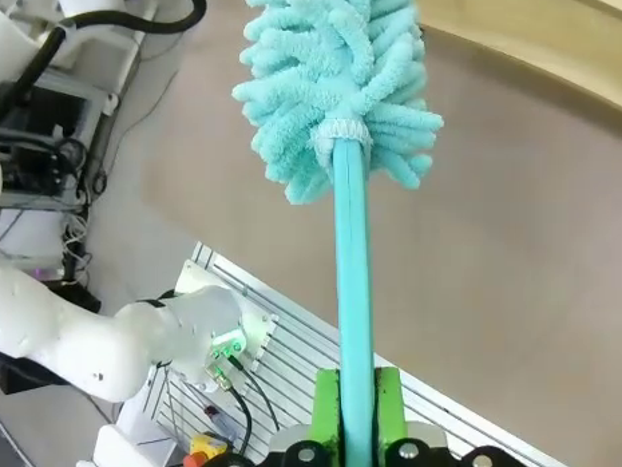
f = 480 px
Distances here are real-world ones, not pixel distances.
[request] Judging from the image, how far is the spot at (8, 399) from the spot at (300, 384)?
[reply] It's about 295.5 centimetres.
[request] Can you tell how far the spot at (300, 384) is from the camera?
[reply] I'd say 87.8 centimetres.
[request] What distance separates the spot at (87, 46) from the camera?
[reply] It's roughly 228.3 centimetres from the lens.
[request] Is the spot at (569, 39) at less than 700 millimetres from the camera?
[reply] Yes.
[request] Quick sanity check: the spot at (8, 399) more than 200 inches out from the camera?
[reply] No.
